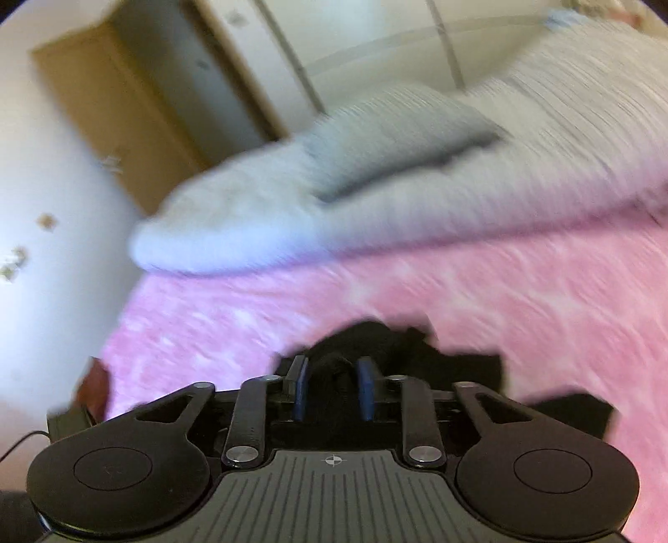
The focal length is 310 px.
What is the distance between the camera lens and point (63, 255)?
1340 mm

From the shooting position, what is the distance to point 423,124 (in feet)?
1.650

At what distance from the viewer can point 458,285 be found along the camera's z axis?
0.461 m

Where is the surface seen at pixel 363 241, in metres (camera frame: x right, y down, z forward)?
(0.064, -0.091, 0.552)

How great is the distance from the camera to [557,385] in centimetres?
29.7

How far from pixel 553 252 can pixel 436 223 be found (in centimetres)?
21.0

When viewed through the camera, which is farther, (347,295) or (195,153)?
(195,153)

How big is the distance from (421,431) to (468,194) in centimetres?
47.5

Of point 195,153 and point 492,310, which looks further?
point 195,153

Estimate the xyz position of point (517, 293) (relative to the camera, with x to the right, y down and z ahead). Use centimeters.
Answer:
(28.3, 0.3, 40.1)

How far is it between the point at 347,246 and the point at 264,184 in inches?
12.30

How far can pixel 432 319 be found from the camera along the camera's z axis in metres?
0.449

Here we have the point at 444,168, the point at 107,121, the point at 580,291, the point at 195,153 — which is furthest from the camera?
the point at 195,153

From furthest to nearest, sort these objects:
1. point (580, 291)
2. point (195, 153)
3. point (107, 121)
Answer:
point (195, 153), point (107, 121), point (580, 291)

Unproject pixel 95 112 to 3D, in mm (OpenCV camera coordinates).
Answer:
(-1461, -1128, 1285)

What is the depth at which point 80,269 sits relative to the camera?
1.445 meters

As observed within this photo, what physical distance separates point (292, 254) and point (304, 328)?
0.160 metres

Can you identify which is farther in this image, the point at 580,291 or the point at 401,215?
the point at 401,215

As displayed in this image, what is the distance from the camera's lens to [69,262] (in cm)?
137.8

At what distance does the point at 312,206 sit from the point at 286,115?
1.615 m

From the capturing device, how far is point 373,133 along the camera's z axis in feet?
1.741

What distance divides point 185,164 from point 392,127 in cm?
196.2

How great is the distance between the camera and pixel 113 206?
163.4cm
